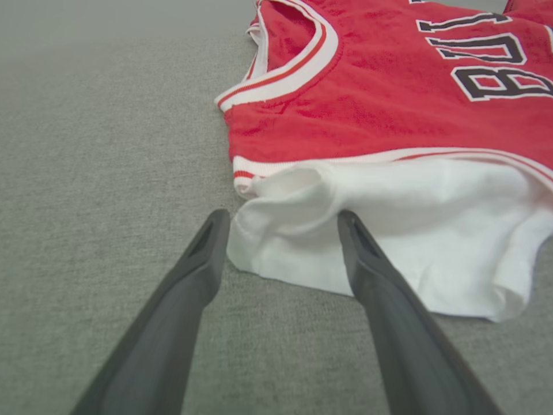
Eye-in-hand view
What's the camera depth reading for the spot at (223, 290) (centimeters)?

Looks like 11.7 centimetres.

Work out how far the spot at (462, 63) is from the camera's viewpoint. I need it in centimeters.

Depth: 16.7 centimetres.

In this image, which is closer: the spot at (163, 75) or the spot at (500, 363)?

It's the spot at (500, 363).

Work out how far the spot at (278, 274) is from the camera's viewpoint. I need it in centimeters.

The camera is 11.9 centimetres from the spot at (278, 274).

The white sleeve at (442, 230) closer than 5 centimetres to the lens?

no

